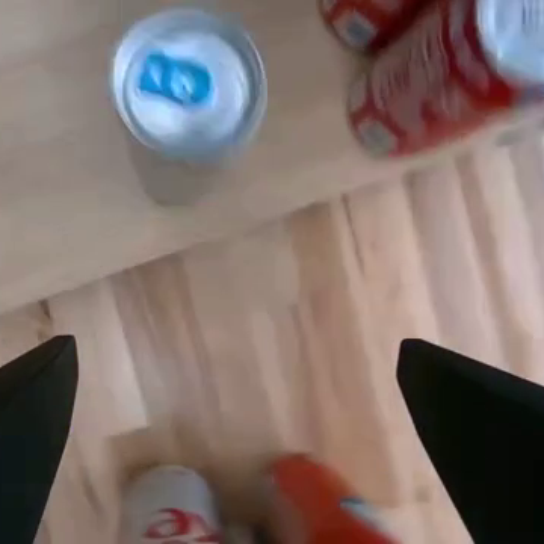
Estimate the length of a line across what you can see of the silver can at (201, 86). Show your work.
Physical size ~ 5.3 cm
Edges: (111, 86), (265, 86)
Size in the image = 265 - 111 = 154 px
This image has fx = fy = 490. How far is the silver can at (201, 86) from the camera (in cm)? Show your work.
Depth = focal length * physical size / size in the image = 490 * 5.3 / 154 = 16.9 cm
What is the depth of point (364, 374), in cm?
35.9
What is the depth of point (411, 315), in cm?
36.2
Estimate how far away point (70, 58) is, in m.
0.295
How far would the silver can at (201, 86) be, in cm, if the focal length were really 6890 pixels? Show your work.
Depth = focal length * physical size / size in the image = 6890 * 5.3 / 154 = 237.1 cm
